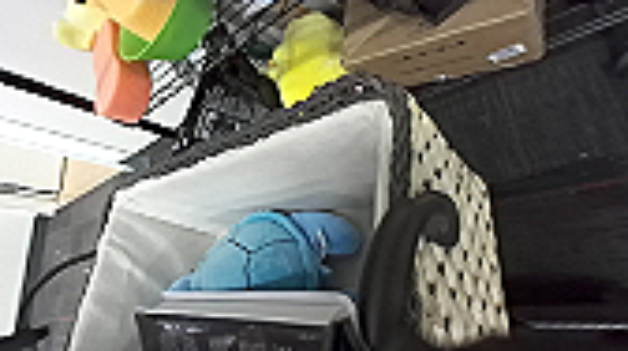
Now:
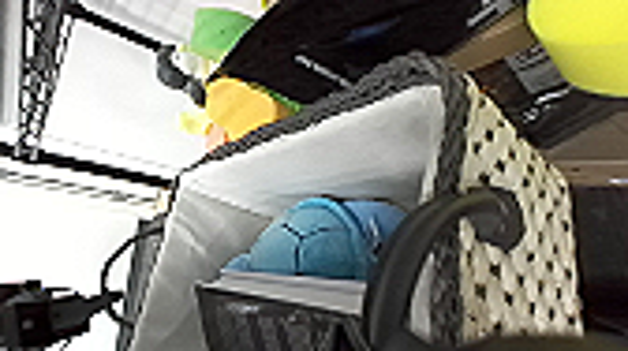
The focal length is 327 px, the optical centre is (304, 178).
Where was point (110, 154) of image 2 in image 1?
out of view
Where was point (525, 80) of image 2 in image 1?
out of view
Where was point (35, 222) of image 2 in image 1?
out of view
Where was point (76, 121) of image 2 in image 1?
out of view
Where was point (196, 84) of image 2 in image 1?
out of view
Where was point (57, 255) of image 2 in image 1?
out of view
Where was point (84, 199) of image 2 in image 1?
out of view
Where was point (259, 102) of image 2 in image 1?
out of view
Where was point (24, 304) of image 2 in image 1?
out of view
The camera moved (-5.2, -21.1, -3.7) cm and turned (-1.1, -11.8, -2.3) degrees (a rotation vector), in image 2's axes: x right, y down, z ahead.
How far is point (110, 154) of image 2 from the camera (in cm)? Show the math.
In image 1: out of view, so can't triangulate
Depth ≈ 154.9 cm
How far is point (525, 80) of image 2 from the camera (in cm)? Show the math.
In image 1: out of view, so can't triangulate
Depth ≈ 48.2 cm
